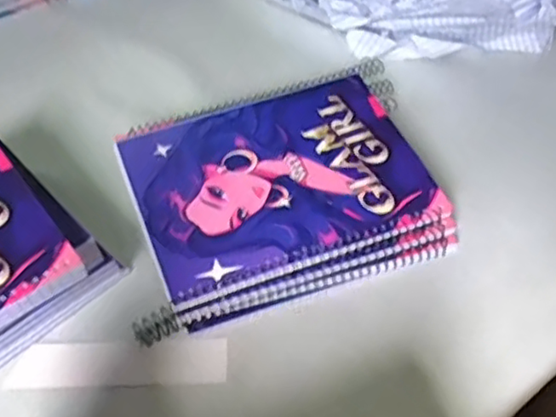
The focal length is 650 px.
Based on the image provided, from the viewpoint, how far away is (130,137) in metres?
0.477

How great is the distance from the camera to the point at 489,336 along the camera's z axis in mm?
424

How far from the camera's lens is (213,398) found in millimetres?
394

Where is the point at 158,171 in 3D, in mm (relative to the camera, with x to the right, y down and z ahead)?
(-84, -26, 456)

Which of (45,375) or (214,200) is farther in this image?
(214,200)

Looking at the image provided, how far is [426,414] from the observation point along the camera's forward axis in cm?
38.3

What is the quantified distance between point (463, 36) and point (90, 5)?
1.193ft

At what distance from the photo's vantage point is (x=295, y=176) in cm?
45.5

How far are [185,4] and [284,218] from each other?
1.068 ft

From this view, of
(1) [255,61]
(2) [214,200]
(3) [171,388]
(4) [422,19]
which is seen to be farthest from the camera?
(1) [255,61]

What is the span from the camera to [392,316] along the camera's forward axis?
422 millimetres

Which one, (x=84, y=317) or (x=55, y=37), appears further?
(x=55, y=37)

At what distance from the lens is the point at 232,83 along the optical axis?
1.973ft

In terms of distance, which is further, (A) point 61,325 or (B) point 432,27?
(B) point 432,27

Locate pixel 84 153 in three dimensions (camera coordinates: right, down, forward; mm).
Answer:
(-155, -44, 521)

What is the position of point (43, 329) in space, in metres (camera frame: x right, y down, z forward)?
(-0.149, 0.077, 0.412)

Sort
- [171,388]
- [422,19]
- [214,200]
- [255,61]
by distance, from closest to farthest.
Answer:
[171,388]
[214,200]
[422,19]
[255,61]

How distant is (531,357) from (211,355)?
20.4cm

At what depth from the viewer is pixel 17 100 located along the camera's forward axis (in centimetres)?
56.3

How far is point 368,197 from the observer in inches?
17.36

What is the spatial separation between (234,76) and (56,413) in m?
0.341

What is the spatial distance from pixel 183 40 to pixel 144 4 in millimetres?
68

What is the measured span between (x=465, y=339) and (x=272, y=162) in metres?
0.176
